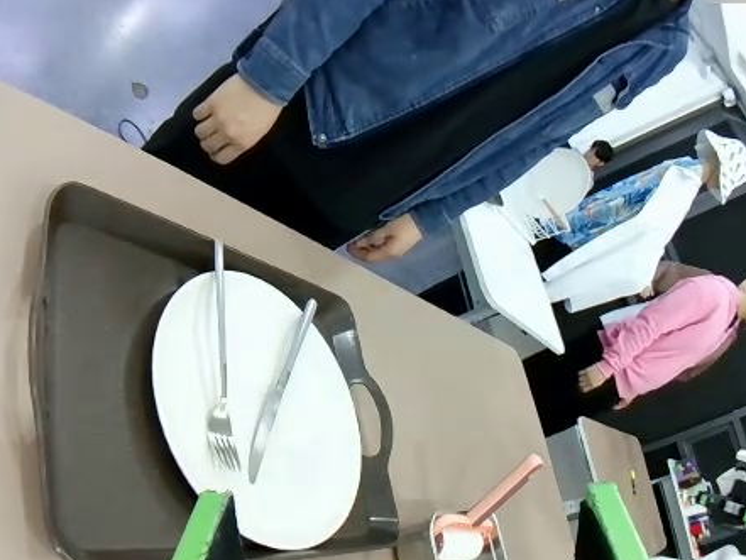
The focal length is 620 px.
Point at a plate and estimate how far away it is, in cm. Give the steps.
Location: (318, 474)
Edge pixels: (202, 274), (309, 547)
Apparent size = √((309 − 202)² + (547 − 274)²) = 293 px
Actual size ≈ 25.1 cm
Distance from the camera = focal length × actual size / apparent size = 620 × 25.1 / 293 = 53.1 cm
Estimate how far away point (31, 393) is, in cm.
35.5
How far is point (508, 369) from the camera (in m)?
1.216
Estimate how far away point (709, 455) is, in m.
4.008
